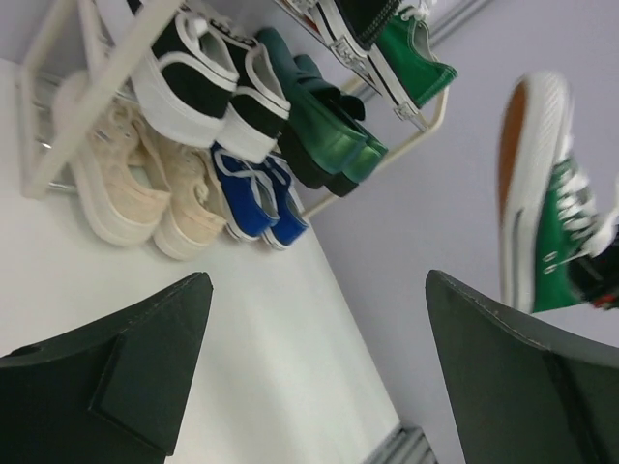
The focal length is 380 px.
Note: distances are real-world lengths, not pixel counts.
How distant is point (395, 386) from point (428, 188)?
0.446m

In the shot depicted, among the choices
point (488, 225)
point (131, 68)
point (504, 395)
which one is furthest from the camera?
point (488, 225)

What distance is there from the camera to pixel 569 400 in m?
0.063

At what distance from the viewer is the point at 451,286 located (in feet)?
0.398

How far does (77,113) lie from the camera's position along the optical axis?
0.364 meters

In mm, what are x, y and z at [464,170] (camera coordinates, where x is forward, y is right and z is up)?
(780, 311, 129)

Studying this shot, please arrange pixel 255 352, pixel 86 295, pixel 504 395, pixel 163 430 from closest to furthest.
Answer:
1. pixel 504 395
2. pixel 163 430
3. pixel 86 295
4. pixel 255 352

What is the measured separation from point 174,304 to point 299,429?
531 millimetres

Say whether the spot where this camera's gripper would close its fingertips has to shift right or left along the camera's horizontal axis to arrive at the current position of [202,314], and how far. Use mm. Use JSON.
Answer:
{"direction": "left", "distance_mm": 42}

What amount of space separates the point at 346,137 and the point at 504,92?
0.434m

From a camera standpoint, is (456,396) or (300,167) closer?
(456,396)

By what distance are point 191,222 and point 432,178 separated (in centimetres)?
53.4

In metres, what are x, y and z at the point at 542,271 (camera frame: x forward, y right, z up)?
(0.360, 0.219, -0.037)

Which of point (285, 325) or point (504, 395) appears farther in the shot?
point (285, 325)

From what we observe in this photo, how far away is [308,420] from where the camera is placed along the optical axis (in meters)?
0.590

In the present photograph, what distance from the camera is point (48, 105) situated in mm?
480

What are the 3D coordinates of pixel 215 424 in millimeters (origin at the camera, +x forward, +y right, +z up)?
(468, -124, -240)

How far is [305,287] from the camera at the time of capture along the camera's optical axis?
2.494ft

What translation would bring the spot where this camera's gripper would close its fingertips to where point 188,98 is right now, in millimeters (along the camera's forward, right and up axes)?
(194, -116, 142)

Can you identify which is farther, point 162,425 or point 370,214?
point 370,214

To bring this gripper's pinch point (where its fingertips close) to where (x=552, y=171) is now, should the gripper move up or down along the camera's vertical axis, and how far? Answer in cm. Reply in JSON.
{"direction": "up", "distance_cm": 6.8}

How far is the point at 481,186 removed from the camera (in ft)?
2.499

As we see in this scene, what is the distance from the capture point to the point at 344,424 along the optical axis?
2.126ft

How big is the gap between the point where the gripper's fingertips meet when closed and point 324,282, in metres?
0.681

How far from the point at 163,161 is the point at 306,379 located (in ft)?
1.344

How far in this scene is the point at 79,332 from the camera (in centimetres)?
8.7

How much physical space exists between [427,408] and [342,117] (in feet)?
2.094
